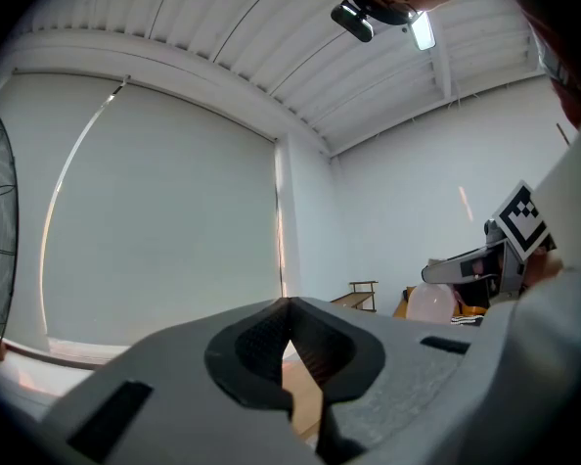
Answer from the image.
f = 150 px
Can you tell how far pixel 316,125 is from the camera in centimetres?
185.9
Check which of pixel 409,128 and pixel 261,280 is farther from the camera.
pixel 409,128
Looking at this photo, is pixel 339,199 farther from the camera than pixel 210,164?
yes
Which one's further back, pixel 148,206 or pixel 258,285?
pixel 258,285
